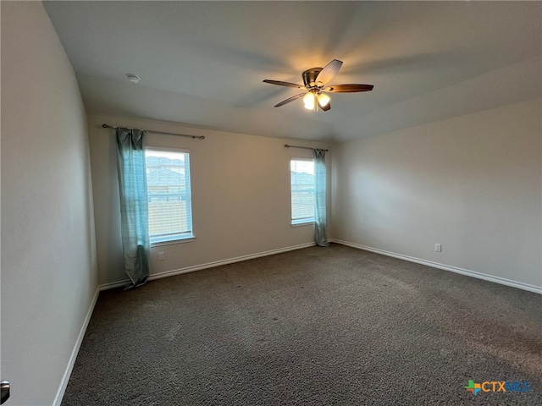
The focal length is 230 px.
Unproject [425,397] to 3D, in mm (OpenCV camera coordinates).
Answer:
(1001, 1265, 1484)

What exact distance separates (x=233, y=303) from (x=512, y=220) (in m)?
3.83

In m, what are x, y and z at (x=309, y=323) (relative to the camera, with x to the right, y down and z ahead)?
(0.39, 1.23, 2.33)

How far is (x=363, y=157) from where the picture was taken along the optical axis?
4891 mm

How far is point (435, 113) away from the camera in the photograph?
3.54 m

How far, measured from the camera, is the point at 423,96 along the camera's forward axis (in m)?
3.28

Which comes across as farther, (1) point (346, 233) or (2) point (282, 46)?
(1) point (346, 233)

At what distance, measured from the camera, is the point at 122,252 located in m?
3.32

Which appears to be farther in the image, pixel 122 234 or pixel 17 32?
pixel 122 234

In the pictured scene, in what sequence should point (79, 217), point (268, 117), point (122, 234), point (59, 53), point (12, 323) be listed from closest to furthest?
point (12, 323) < point (59, 53) < point (79, 217) < point (122, 234) < point (268, 117)

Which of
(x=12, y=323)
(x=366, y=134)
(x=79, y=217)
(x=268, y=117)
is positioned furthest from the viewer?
(x=366, y=134)

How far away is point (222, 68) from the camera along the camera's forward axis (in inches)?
95.7

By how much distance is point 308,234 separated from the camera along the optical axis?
5250 mm

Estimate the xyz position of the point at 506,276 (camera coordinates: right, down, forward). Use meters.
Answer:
(3.23, 1.01, 3.15)

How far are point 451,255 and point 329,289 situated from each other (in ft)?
7.15

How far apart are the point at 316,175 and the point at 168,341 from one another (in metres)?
4.10

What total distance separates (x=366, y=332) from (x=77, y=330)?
259 cm

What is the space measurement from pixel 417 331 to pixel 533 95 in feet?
10.4

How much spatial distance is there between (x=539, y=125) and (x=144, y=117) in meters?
5.19

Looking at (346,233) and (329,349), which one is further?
(346,233)

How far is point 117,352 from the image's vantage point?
6.39ft

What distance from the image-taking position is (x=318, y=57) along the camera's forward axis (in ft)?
7.38

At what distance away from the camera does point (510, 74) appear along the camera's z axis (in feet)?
8.46
